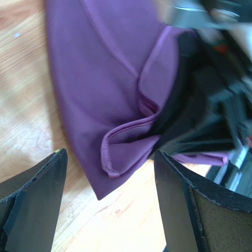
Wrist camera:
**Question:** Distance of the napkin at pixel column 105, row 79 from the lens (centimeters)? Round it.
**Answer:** 23 cm.

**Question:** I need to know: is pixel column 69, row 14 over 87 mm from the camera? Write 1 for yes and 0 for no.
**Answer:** 1

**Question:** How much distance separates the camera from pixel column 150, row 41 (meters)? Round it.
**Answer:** 0.27 m.

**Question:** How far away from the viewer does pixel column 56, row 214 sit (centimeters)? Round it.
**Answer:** 12 cm.

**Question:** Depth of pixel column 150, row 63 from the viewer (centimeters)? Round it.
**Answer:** 26 cm.

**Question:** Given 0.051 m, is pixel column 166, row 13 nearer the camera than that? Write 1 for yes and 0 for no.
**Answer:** 0

